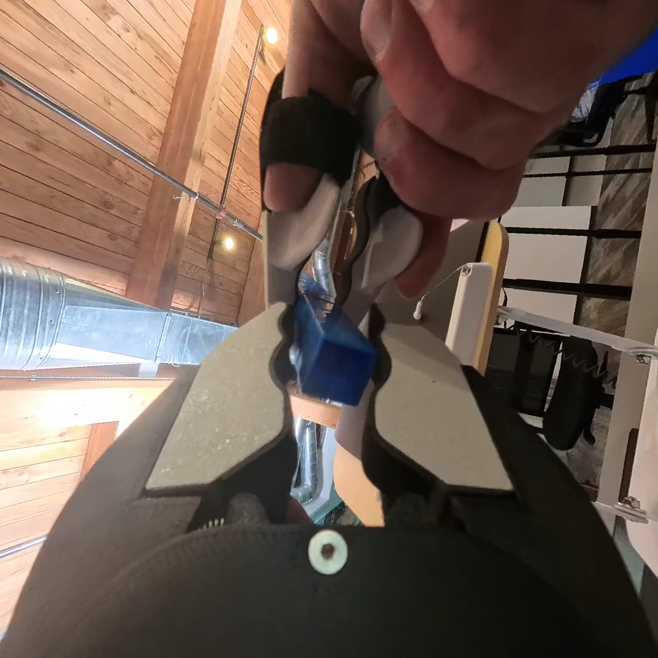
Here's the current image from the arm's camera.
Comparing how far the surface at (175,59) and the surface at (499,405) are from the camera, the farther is the surface at (175,59).
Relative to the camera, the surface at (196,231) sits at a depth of 9.8 ft.
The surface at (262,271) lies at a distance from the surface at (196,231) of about 2.6 ft.
